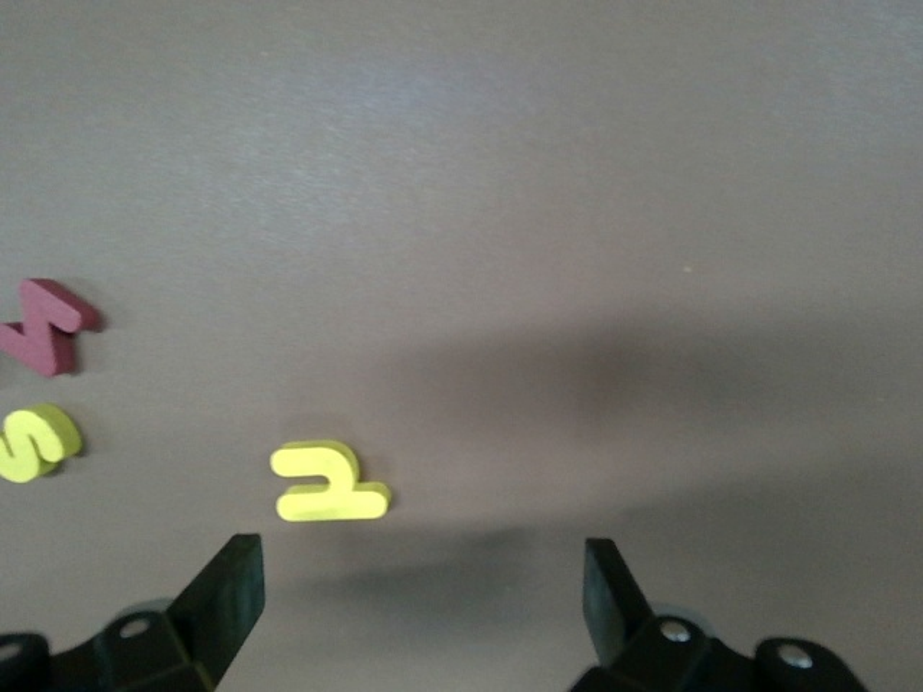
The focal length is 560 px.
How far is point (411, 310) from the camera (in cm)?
16.5
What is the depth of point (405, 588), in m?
0.179
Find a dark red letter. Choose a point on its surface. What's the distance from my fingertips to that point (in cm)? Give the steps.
Where the fingertips would meet: pixel (428, 551), depth ≈ 16.4 cm
Dark red letter: pixel (46, 327), depth ≈ 16.5 cm
Ahead = object depth - fingertip depth = 16.5 - 16.4 = 0.1 cm
Right of the fingertips ≈ -11.4 cm
Down from the fingertips ≈ -6.6 cm
Straight-line distance = √(ahead² + right² + down²) = √(0.1² + (-11.4)² + (-6.6)²) = 13.2 cm
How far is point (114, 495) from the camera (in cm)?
18.1
